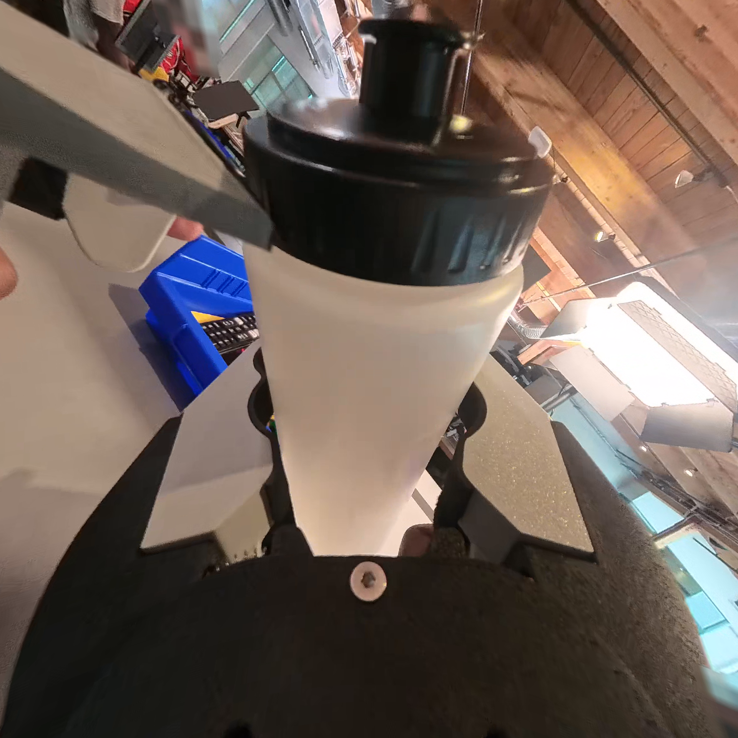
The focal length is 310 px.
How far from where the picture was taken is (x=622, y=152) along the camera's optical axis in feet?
9.255

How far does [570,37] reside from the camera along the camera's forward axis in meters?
2.516

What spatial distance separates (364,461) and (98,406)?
0.225 meters

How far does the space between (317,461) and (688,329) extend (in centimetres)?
57.0

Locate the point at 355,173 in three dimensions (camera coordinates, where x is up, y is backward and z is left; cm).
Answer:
(2.9, -4.6, 0.2)

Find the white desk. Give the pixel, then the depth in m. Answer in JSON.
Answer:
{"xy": [60, 379], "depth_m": 0.207}

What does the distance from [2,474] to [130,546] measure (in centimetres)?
17.2

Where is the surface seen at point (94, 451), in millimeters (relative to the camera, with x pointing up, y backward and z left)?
(-52, -196, 174)

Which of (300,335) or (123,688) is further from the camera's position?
(300,335)

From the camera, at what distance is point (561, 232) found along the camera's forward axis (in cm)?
403.7

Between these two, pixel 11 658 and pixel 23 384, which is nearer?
pixel 11 658

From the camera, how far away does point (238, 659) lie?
1.67 inches

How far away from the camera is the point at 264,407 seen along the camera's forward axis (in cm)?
10.5

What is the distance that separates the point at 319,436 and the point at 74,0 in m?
2.347

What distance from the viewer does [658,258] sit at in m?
2.896

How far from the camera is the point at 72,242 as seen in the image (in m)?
0.297

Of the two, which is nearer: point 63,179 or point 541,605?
point 541,605

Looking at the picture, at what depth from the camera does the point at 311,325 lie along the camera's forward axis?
0.207 ft

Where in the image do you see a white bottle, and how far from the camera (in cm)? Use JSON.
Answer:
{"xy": [375, 379], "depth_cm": 7.0}
